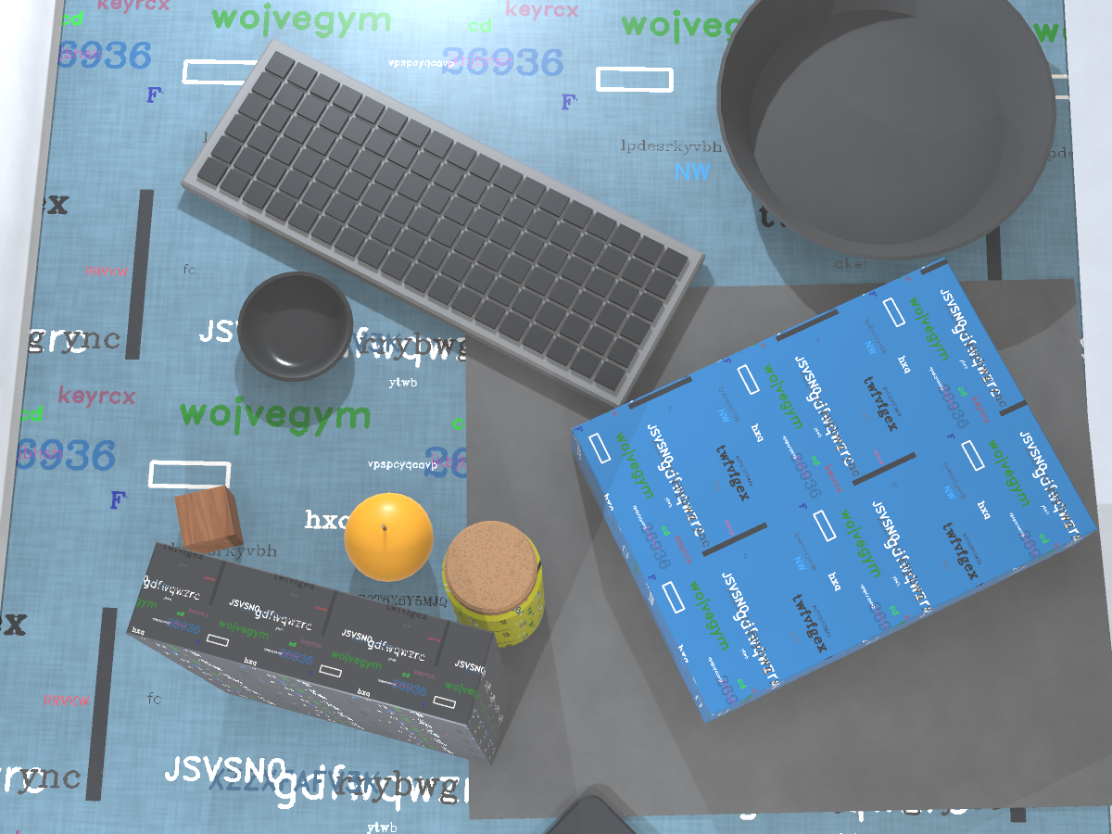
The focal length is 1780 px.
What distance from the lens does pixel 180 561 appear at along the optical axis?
936mm

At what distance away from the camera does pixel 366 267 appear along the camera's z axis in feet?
4.14

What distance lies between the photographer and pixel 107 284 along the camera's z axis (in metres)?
1.28

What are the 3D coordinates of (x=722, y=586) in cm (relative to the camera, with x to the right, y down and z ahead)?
(10.8, 11.0, 115.4)

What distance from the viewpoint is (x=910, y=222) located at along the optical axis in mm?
1279

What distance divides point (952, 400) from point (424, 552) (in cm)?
36.5

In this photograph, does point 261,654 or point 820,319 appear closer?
point 261,654

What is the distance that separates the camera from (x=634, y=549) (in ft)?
3.81

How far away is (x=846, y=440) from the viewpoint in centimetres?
117.8

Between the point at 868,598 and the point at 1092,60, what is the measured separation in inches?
49.22

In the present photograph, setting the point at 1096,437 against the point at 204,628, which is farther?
the point at 1096,437

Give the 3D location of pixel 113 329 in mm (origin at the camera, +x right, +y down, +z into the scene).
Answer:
(-315, -62, 1267)

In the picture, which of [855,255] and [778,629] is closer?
[778,629]

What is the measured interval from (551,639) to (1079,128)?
124.6 centimetres

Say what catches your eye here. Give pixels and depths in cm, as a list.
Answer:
- jar (495, 581): 107.1 cm
- keyboard (445, 223): 126.6 cm

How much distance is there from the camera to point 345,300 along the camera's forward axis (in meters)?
1.25

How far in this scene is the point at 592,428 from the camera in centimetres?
118.2

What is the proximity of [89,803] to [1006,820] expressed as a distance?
60.6 cm
